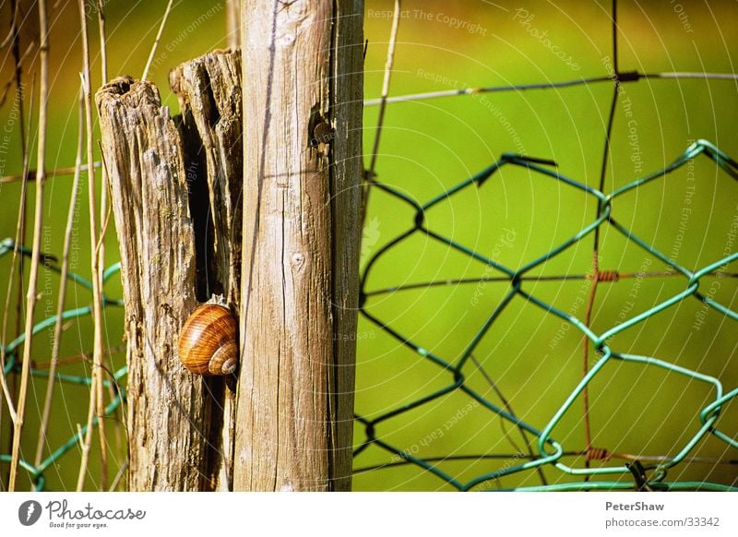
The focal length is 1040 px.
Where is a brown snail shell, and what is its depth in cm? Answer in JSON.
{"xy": [209, 340], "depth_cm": 53.5}
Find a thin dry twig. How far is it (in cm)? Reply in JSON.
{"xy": [62, 292], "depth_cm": 58.4}
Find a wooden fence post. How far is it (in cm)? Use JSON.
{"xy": [154, 287], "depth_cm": 55.0}
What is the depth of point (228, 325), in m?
0.545
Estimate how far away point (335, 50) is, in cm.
50.9
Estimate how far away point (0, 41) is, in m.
0.671
